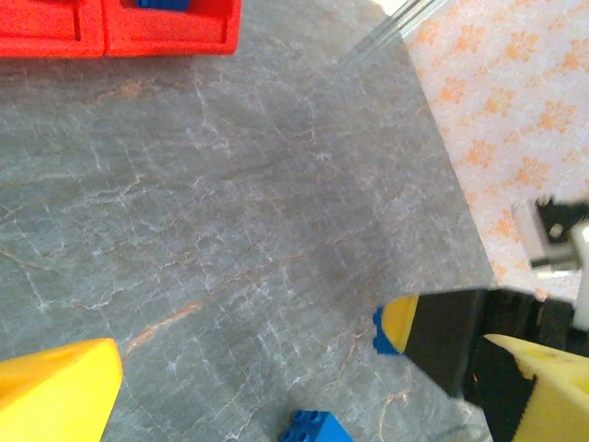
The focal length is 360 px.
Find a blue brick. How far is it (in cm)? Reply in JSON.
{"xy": [381, 344], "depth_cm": 23.9}
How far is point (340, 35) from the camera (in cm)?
54.0
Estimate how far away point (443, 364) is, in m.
0.188
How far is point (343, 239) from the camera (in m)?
0.370
